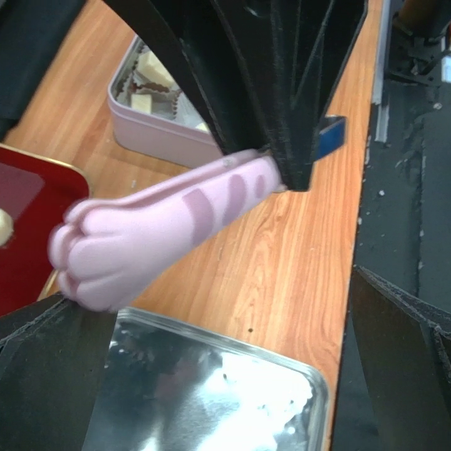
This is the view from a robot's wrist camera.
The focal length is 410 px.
Which side of centre, left or right, is the only one the part of the red tray at (19,183) is present in?
left
Where should a robot be, left or right of the red tray at (19,183), to push it away from the side edge of the picture it's nearest?
left
